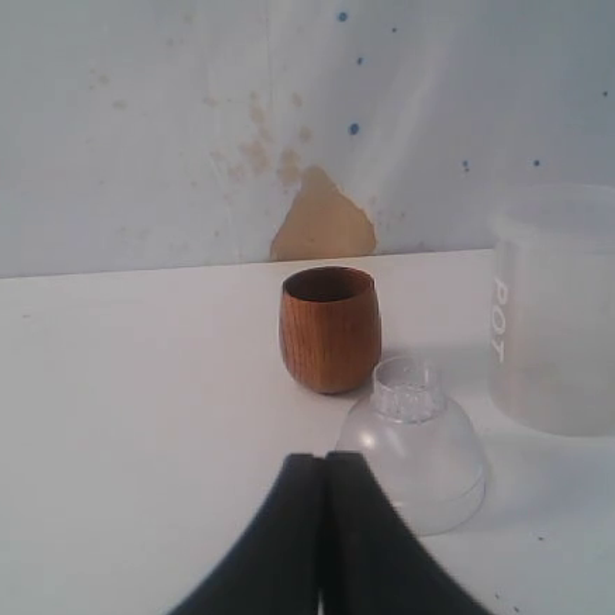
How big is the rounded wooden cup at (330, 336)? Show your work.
Physical size ~ 9.7 cm
Edges: (330, 266), (330, 394)
Size in the image = 394 - 266 = 128 px
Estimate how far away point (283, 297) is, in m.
0.485
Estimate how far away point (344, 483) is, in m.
0.102
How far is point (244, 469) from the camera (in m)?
0.434
